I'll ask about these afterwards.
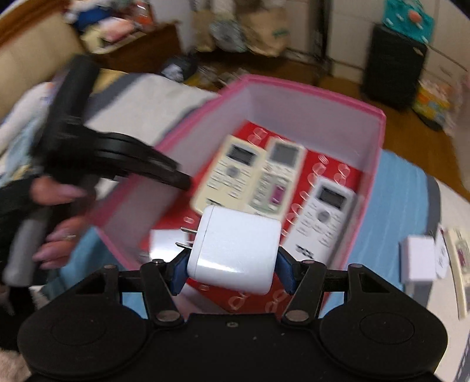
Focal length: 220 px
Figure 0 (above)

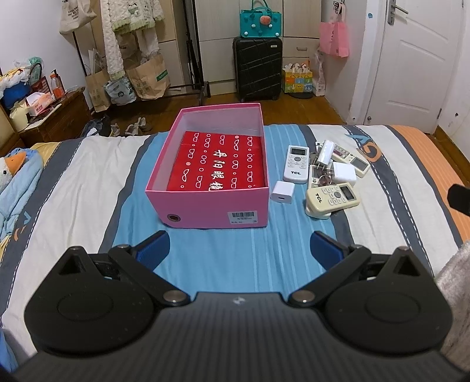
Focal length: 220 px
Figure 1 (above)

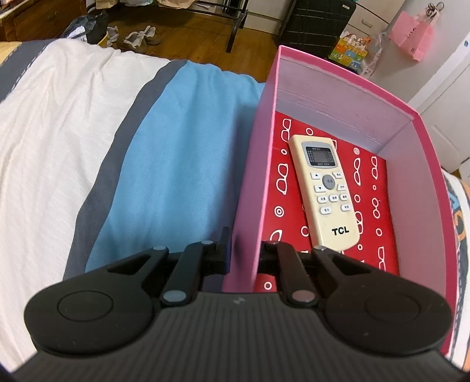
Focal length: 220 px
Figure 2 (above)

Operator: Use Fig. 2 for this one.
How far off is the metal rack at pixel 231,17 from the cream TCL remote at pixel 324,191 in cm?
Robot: 128.7 cm
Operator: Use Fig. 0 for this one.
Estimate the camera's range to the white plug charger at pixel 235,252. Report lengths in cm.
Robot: 11.8 cm
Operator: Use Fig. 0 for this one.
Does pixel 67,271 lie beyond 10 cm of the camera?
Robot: Yes
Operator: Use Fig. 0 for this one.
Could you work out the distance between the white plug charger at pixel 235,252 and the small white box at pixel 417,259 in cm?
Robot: 23.7 cm
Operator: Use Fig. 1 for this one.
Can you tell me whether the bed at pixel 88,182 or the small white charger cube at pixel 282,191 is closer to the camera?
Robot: The small white charger cube
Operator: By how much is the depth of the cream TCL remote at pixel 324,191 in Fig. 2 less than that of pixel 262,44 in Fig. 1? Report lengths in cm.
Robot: 116.5 cm
